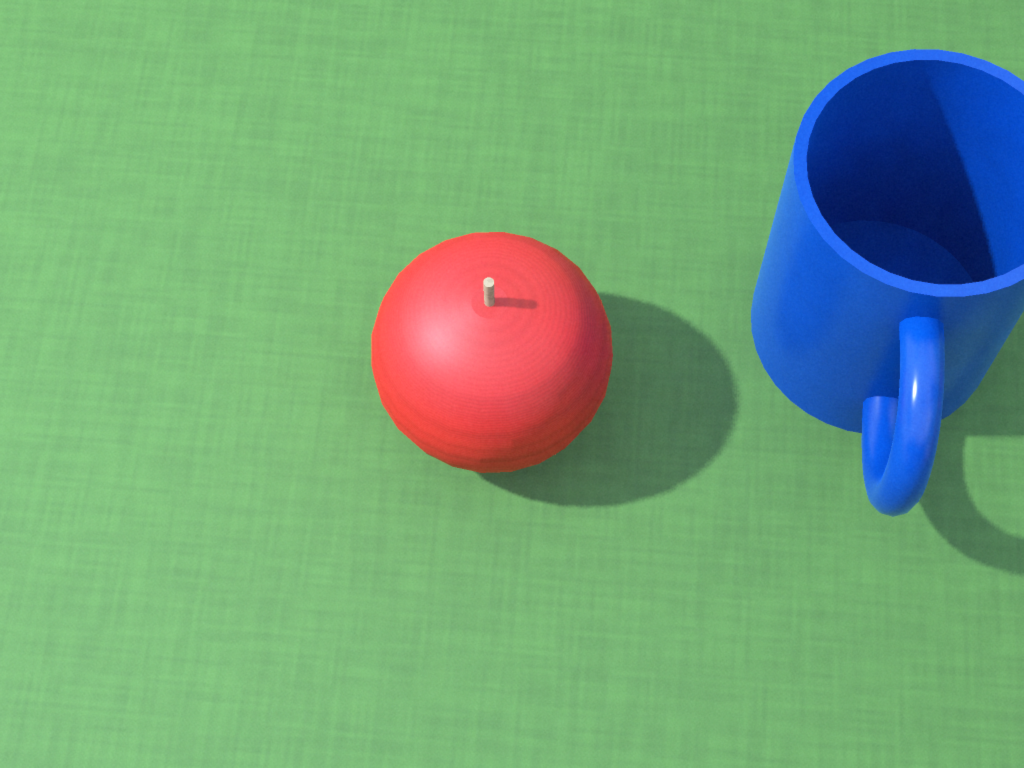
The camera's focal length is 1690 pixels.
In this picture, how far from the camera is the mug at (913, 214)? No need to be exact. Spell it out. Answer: forty-six centimetres
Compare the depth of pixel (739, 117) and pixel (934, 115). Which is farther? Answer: pixel (739, 117)
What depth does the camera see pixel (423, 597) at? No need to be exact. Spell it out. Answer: forty-three centimetres
